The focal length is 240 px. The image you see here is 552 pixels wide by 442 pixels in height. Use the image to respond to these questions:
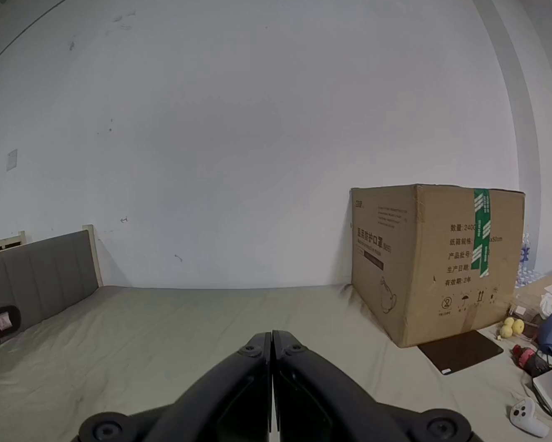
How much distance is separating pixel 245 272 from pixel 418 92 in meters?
1.413

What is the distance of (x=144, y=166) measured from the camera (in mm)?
1151

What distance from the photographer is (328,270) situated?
1.201m

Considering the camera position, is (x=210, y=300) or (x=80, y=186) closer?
(x=210, y=300)

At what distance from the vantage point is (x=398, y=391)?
423mm

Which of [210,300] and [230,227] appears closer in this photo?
[210,300]

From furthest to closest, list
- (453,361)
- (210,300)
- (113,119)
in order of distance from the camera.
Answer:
(113,119) > (210,300) > (453,361)

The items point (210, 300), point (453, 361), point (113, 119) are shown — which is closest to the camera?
point (453, 361)

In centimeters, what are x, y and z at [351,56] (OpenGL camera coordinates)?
(41.3, 91.6, -106.5)

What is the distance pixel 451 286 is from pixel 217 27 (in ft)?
5.466

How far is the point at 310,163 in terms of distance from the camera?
1145 millimetres

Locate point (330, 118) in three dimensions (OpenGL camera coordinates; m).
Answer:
(0.278, 0.523, -1.115)

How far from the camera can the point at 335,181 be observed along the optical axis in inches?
45.41

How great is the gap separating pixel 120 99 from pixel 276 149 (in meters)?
1.013

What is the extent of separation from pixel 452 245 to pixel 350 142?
2.451 ft

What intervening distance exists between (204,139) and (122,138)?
52.3 centimetres

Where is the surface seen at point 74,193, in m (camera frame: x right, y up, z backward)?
(-1.295, 0.196, -1.157)

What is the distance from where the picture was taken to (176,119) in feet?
3.684

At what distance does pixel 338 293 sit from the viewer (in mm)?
1069

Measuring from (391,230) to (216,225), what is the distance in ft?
2.704

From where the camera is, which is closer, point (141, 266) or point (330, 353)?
point (330, 353)

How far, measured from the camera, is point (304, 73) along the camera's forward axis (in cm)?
108.9

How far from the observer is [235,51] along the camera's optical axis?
1079mm
